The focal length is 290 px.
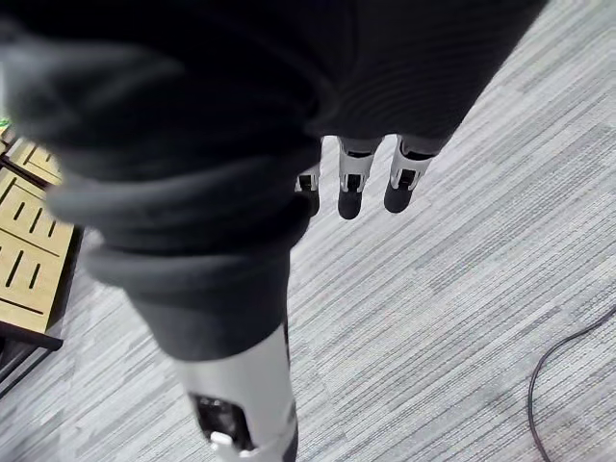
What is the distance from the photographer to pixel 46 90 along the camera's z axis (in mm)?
54

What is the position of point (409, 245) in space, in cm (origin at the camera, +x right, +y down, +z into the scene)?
(25.4, 0.8, 68.1)

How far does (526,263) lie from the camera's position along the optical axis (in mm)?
558

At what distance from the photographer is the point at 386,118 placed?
7.9cm

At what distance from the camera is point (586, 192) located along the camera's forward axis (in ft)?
1.859

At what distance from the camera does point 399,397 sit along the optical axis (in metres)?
0.542

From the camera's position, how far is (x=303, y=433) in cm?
58.9

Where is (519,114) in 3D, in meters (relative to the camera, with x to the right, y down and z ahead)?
(0.541, -0.319, 0.719)

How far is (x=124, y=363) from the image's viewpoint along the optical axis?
939 millimetres

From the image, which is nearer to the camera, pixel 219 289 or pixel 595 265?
pixel 219 289

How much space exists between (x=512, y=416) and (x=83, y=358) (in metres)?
1.287

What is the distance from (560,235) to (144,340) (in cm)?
112.9

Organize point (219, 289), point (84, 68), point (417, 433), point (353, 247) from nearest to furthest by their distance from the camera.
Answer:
point (84, 68) < point (219, 289) < point (417, 433) < point (353, 247)

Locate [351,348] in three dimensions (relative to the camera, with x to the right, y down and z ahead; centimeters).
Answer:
(10.9, 22.9, 62.5)

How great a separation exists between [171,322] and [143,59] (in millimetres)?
50

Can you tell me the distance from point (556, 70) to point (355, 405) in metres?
0.946

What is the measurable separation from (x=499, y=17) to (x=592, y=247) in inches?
26.81

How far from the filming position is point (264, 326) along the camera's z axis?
0.235 ft

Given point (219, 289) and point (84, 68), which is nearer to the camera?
point (84, 68)

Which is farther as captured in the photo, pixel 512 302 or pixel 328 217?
pixel 328 217

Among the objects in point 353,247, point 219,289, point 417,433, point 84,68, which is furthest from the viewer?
point 353,247

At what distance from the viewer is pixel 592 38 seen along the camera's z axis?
722 millimetres

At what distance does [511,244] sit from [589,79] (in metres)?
0.484
